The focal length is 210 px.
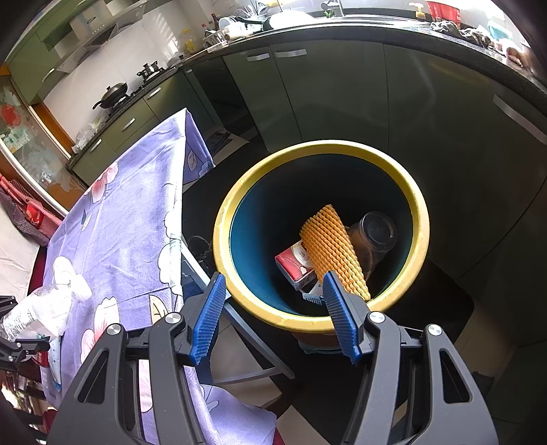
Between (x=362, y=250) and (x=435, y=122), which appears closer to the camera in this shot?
(x=362, y=250)

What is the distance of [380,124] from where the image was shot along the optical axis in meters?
0.442

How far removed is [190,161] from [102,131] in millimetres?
1492

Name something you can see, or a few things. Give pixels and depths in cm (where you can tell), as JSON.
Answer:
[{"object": "bottle", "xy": [41, 312]}, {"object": "red carton", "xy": [296, 262], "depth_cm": 29.7}, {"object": "orange foam net", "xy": [333, 253]}, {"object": "yellow-rimmed bin", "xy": [321, 145], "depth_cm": 25.9}, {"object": "clear cup", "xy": [373, 236]}]

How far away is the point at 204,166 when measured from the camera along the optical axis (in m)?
0.518

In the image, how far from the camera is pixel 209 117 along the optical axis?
66.82 inches

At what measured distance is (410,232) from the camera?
179mm

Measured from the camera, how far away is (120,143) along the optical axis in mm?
1338

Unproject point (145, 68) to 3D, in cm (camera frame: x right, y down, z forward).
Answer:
(-112.6, -141.0, 123.1)

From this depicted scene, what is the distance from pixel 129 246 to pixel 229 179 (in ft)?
3.904

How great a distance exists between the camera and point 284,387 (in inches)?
24.74

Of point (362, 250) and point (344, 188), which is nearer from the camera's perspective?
point (362, 250)

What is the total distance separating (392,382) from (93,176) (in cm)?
208.6

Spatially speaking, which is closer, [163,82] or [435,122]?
[435,122]

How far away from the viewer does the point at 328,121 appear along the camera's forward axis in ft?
1.993

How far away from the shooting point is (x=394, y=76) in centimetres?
29.7

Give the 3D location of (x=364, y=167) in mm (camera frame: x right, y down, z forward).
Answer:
(117, -74, 242)

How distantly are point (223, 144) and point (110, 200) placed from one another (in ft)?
4.819
